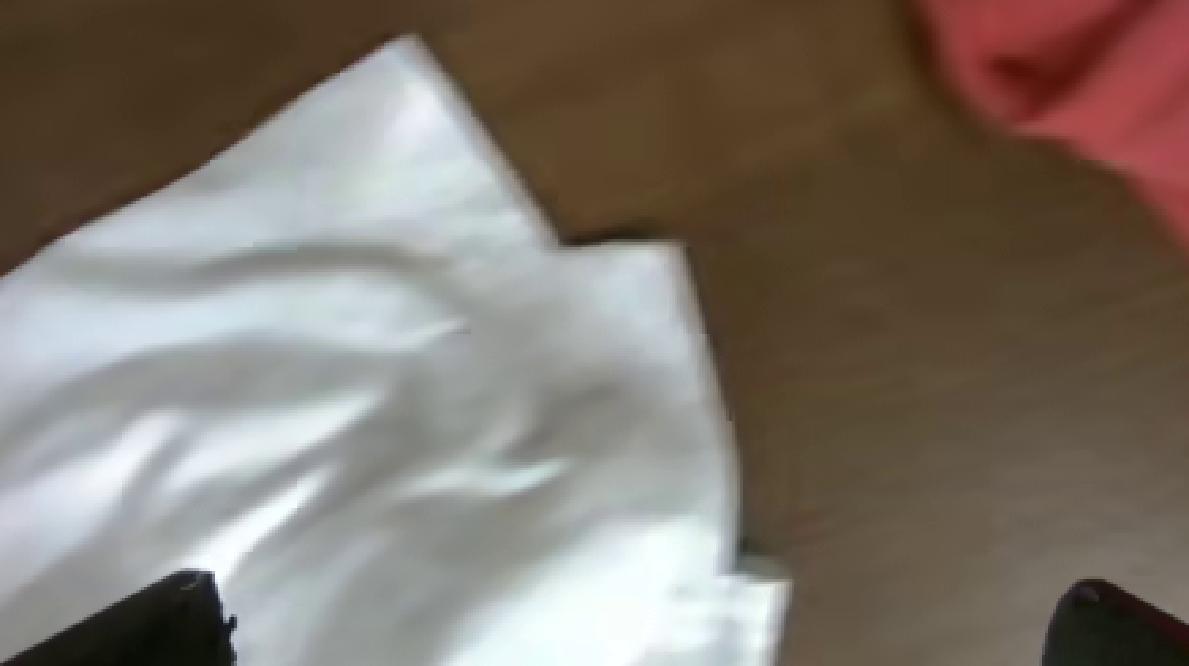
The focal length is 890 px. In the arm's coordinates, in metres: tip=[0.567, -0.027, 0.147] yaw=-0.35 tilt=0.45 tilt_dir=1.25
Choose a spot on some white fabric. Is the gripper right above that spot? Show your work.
White fabric: at (303, 387)
Going straight down, the gripper lands at: (648, 434)
Error right in the image ≈ -0.098 m
Error up in the image ≈ 0.012 m
Image right, in the arm's axes = (cos(yaw), sin(yaw)) = (cos(-0.35), sin(-0.35)) = (0.939, -0.343)
Image up, in the arm's axes = (-sin(yaw), cos(yaw)) = (0.343, 0.939)
Move = error right * image right + error up * image up = -0.098 * (0.939, -0.343) + 0.012 * (0.343, 0.939) = (-0.088, 0.045) m
Goal = tip + move = (0.567, -0.027) + (-0.088, 0.045) = (0.479, 0.018) m
Length of the move = sqrt((-0.088)^2 + 0.045^2) = 0.099 m
Lined up (within 0.02 m)? 0.099 >= 0.02, so no
